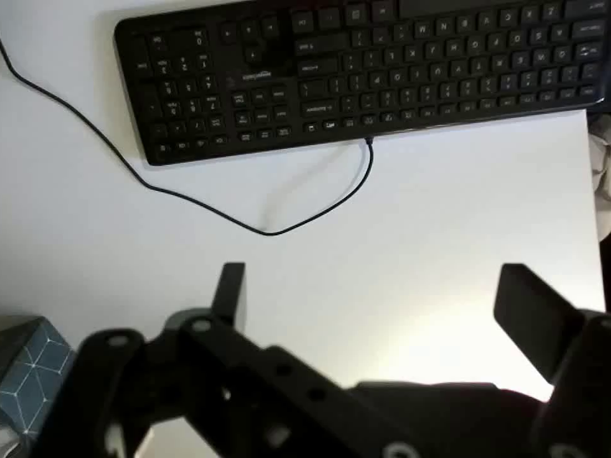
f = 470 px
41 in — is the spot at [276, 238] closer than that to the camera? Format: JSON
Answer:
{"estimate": true}
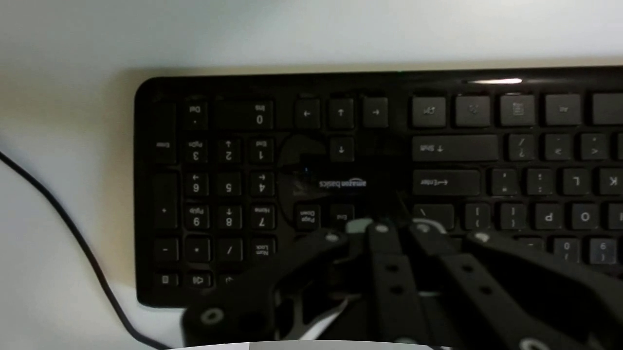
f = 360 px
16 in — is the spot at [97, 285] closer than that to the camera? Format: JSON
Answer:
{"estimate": true}
